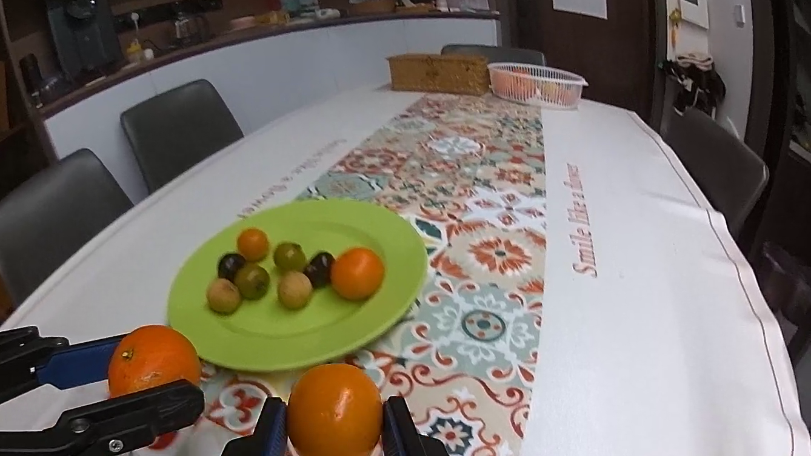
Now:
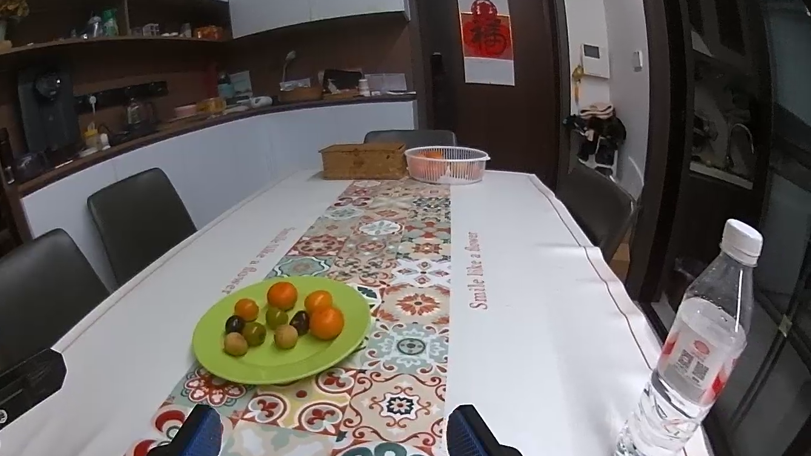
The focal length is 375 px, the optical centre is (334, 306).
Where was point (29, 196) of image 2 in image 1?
[53, 117]
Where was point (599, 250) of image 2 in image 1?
[722, 218]
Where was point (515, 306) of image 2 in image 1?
[633, 278]
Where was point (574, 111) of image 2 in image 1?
[671, 56]
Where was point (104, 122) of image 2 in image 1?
[149, 37]
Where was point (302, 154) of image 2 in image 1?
[372, 70]
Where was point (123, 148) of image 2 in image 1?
[165, 60]
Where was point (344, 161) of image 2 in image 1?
[415, 71]
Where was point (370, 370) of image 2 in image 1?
[413, 362]
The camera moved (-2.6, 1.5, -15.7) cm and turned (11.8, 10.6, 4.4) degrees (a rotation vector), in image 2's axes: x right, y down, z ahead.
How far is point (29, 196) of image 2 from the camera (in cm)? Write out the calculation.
Same point in image 1: (53, 117)
Lens distortion: too large to triangulate
Depth by eye ≈ 77.5 cm
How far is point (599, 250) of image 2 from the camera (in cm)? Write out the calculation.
Same point in image 1: (722, 218)
Lens distortion: too large to triangulate
Depth by eye ≈ 56.0 cm
